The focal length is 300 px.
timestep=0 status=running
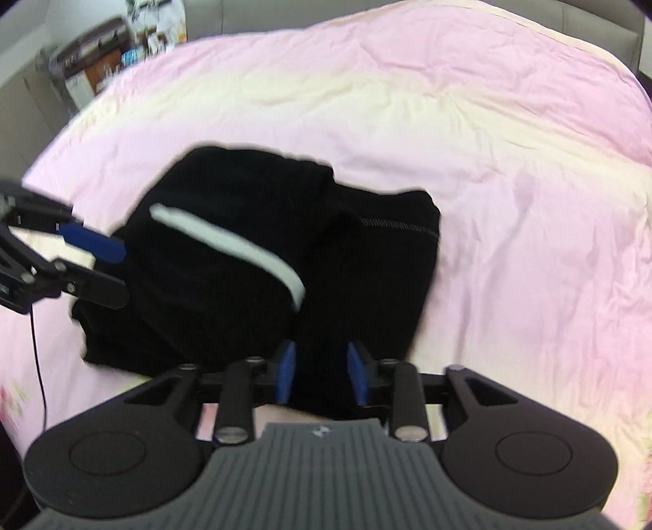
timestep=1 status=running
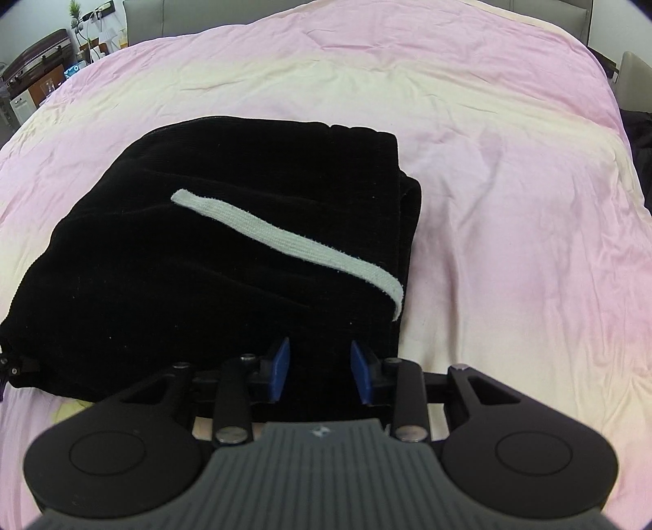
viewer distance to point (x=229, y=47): 525 millimetres
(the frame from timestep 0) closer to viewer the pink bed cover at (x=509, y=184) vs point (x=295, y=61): The pink bed cover at (x=509, y=184)
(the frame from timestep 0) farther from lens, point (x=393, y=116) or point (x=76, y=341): Point (x=393, y=116)
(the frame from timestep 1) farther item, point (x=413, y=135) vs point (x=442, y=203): Point (x=413, y=135)
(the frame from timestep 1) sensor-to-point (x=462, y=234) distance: 236 millimetres
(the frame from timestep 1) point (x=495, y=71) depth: 403 millimetres
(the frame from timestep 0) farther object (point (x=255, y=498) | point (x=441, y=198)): Point (x=441, y=198)
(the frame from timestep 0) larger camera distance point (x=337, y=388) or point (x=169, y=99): Point (x=169, y=99)
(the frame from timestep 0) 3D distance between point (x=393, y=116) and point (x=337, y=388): 419 millimetres
